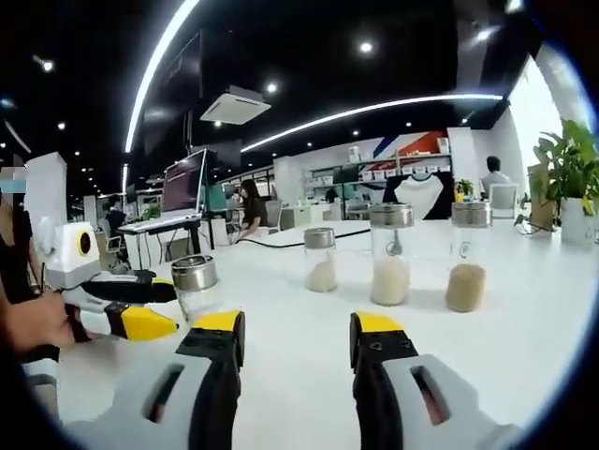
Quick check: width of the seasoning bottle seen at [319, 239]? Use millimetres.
roughly 39 millimetres
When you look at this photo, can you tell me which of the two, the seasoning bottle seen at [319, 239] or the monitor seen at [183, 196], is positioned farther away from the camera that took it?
the monitor
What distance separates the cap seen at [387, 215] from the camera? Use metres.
roughly 0.203 metres
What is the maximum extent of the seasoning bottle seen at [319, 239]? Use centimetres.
roughly 9.4 centimetres
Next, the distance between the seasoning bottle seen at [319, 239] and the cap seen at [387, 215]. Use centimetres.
roughly 10.3 centimetres
